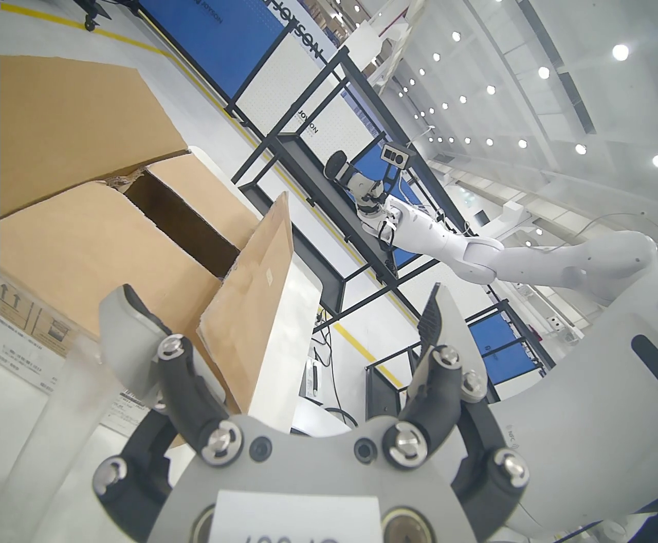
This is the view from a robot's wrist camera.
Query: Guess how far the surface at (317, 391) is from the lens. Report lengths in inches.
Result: about 52.3 in
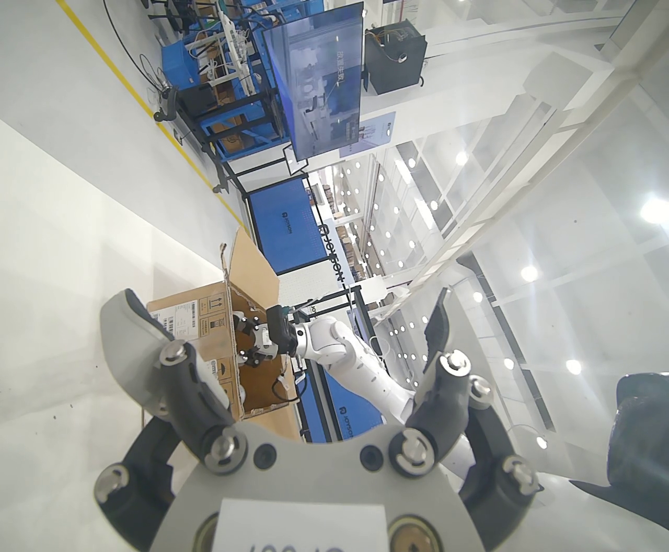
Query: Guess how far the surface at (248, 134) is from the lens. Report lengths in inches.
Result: about 124.1 in
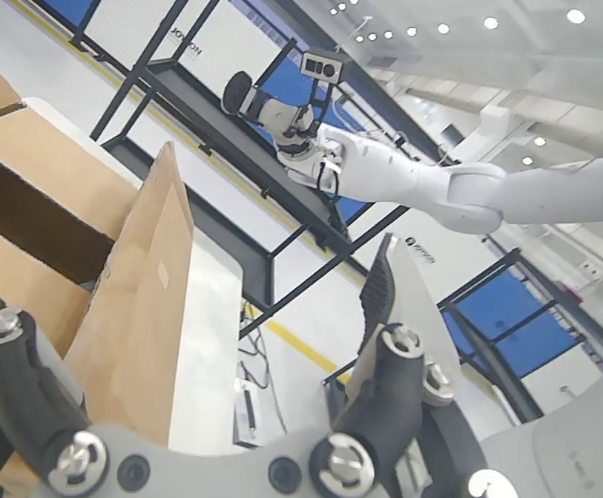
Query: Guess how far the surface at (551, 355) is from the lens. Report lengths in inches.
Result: about 181.0 in
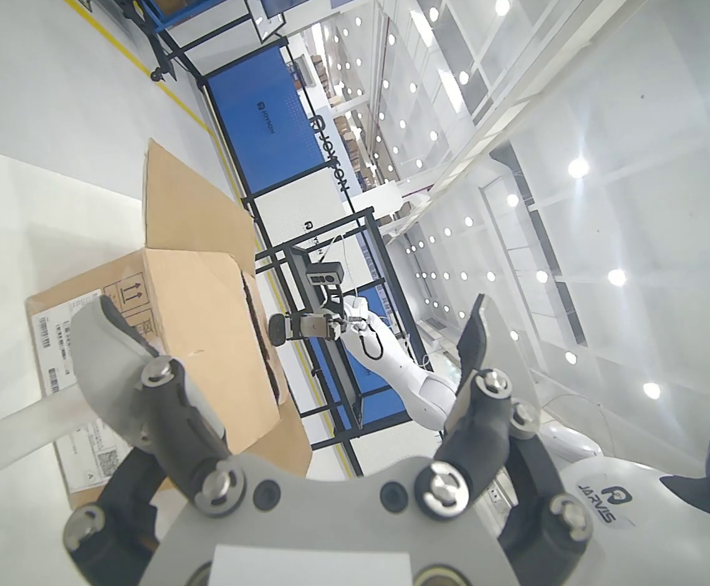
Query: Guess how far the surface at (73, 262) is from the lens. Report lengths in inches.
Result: about 14.2 in
